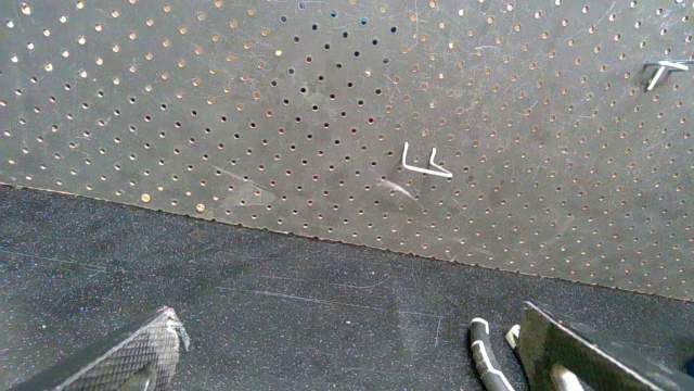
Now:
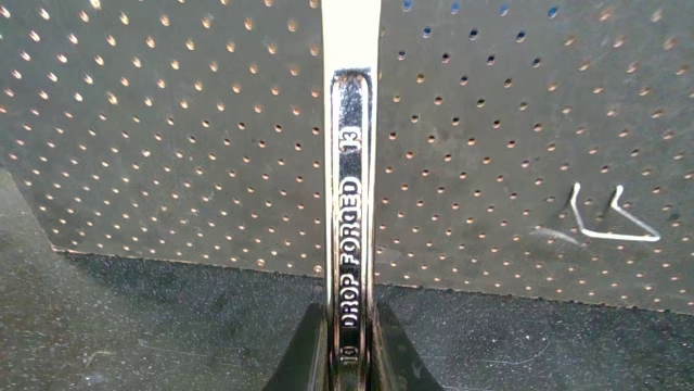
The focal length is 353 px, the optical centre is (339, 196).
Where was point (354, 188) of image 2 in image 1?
moved
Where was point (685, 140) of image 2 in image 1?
[469, 116]
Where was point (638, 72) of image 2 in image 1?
[436, 61]
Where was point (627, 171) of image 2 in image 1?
[438, 136]
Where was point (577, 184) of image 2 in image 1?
[406, 143]
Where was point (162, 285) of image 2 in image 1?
[32, 208]
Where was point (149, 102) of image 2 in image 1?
[63, 19]
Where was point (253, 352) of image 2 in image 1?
[121, 263]
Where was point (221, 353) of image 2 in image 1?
[87, 261]
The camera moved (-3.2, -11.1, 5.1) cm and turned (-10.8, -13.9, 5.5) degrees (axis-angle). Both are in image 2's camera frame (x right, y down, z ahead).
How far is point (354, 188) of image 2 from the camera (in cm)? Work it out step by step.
Same point in image 1: it moved, so can't triangulate
Estimated depth ≈ 7.4 cm
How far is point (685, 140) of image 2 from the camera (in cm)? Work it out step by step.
Same point in image 1: (469, 116)
Lens distortion: small
Without the rotation = (469, 116) rotated by (10.8, 13.9, -5.5) degrees = (579, 5)
Disparity in y = 5 - 140 = -135 px
Pixels from centre = 5 - 196 = -191 px
Depth = (focal length * move down - pixels from centre * move ahead) / disparity = (353 * (-11.1) - (-191) * 5.1) / (-135) = (-3918.3 - (-974.1)) / (-135) = -2944.2 / (-135) = 21.8 cm
